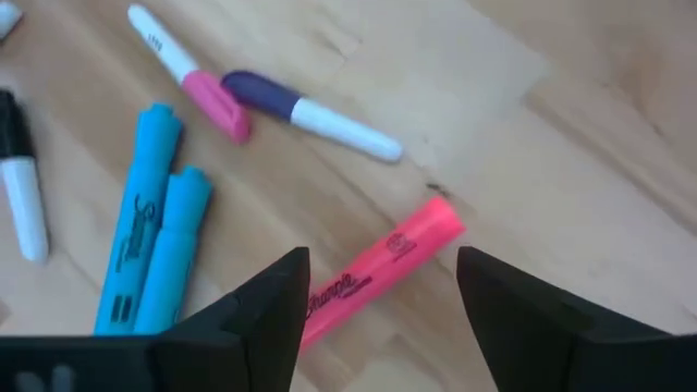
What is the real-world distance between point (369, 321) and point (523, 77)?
127 mm

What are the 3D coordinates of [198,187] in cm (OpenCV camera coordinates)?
(-6.9, -0.4, 16.0)

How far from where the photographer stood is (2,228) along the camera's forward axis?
0.602ft

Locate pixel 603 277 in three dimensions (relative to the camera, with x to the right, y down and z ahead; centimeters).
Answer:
(10.6, 3.3, 14.6)

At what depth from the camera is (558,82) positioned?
15.3cm

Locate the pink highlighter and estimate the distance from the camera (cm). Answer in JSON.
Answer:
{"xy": [375, 271], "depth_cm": 14.2}

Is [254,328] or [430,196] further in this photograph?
[430,196]

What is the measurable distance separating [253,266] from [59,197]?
0.363 ft

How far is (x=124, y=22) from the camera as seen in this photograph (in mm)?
182

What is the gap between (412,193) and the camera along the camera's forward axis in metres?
0.158

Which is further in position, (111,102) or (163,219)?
(111,102)

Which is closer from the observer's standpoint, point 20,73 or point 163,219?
point 163,219

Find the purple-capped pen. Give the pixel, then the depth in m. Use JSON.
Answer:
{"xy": [310, 111], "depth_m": 0.155}

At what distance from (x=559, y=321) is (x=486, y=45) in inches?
5.27

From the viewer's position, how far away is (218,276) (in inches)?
6.58

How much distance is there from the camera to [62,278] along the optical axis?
178 mm

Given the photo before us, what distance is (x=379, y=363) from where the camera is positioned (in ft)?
0.510

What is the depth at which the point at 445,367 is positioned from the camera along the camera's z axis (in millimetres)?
152

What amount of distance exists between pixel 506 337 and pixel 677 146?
0.433 ft
